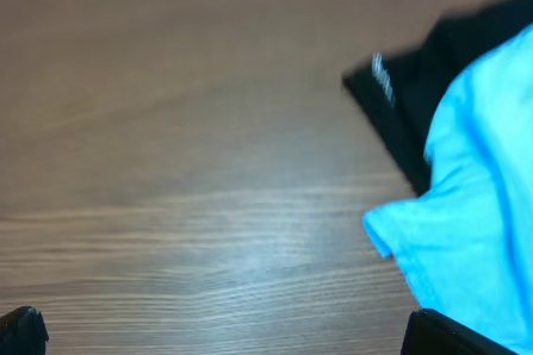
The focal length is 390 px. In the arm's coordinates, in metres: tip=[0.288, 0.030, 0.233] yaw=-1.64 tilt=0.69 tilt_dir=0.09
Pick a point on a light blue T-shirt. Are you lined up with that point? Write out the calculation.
Light blue T-shirt: pixel (496, 242)
Spot straight below the gripper: (263, 299)
Offset right in the image ≈ 0.188 m
Offset up in the image ≈ 0.045 m
Image right, in the arm's axes = (cos(yaw), sin(yaw)) = (cos(-1.64), sin(-1.64)) = (-0.069, -0.998)
Image up, in the arm's axes = (-sin(yaw), cos(yaw)) = (0.998, -0.069)
Move = offset right · image right + offset up · image up = 0.188 · (-0.069, -0.998) + 0.045 · (0.998, -0.069) = (0.032, -0.191) m
New position = tip + move = (0.288, 0.030) + (0.032, -0.191) = (0.320, -0.161) m
Distance to move = √(0.032² + (-0.191)²) = 0.194 m
Lined up (within 0.02 m)? 0.194 ≥ 0.02, so no
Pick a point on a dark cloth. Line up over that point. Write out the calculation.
Dark cloth: pixel (398, 98)
Spot straight below the gripper: (263, 299)
Offset right in the image ≈ 0.127 m
Offset up in the image ≈ 0.178 m
Image right, in the arm's axes = (cos(yaw), sin(yaw)) = (cos(-1.64), sin(-1.64)) = (-0.069, -0.998)
Image up, in the arm's axes = (-sin(yaw), cos(yaw)) = (0.998, -0.069)
Move = offset right · image right + offset up · image up = 0.127 · (-0.069, -0.998) + 0.178 · (0.998, -0.069) = (0.169, -0.139) m
New position = tip + move = (0.288, 0.030) + (0.169, -0.139) = (0.457, -0.109) m
Distance to move = √(0.169² + (-0.139)²) = 0.219 m
Lined up to begin with (within 0.02 m)? 0.219 ≥ 0.02, so no
